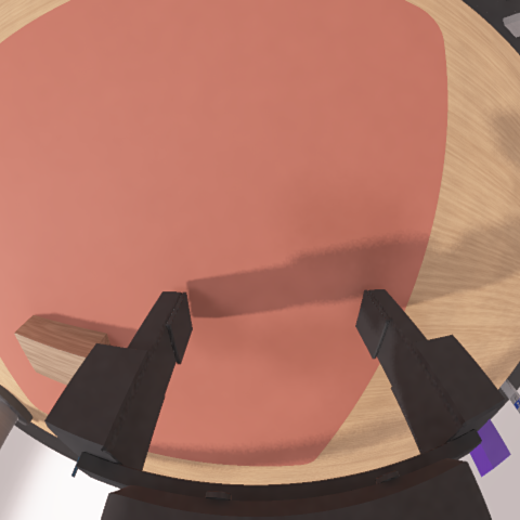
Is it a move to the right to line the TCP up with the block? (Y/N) N.
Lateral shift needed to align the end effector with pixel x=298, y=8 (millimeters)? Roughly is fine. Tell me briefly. 9 mm to the right, approximately.
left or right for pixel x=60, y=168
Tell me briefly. Left, as far as I can tell.
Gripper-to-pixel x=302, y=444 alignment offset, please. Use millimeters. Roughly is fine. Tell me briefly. Correction is 38 mm to the right and 173 mm down.
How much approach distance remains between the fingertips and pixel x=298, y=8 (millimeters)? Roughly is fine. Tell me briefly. 8 mm.
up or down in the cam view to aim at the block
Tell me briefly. Go down to aim at the block.
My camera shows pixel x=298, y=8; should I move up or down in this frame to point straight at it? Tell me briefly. That's a move up.
